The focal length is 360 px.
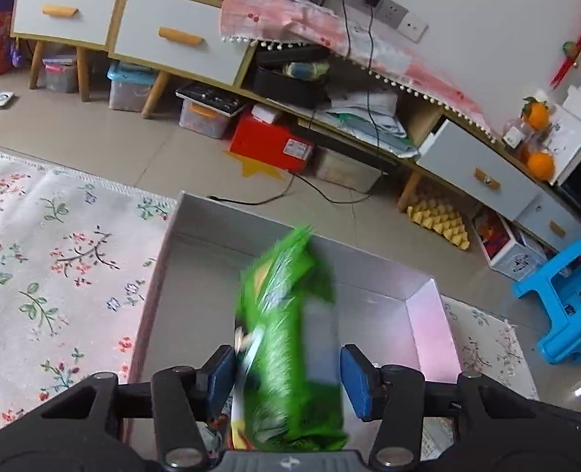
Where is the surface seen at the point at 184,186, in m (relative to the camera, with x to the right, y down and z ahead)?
(-0.252, -0.122, 0.822)

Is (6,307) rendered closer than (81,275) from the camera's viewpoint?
Yes

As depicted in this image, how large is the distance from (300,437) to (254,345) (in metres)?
0.04

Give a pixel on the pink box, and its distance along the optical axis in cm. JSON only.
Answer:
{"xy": [431, 323], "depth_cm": 30.5}

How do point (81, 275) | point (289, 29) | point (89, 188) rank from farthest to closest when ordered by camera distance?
1. point (289, 29)
2. point (89, 188)
3. point (81, 275)

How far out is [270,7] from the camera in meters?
0.76

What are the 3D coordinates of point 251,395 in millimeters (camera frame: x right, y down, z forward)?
(-14, 58, 120)

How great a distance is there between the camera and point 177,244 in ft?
0.89

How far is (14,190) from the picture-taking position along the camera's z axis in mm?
236

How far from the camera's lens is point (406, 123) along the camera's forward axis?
103.1 centimetres

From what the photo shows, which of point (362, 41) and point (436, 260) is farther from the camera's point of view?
point (436, 260)

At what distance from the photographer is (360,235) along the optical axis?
0.97 m

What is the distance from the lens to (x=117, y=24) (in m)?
0.73

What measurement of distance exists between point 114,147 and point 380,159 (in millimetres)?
735

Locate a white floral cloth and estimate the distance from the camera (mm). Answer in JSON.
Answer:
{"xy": [18, 280], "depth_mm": 192}

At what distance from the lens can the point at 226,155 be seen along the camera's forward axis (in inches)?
38.41

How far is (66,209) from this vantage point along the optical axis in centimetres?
24.8

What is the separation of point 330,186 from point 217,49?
516 mm

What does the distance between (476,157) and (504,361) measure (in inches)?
29.26

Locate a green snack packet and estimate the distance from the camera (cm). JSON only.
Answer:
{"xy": [287, 342], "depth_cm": 12.4}
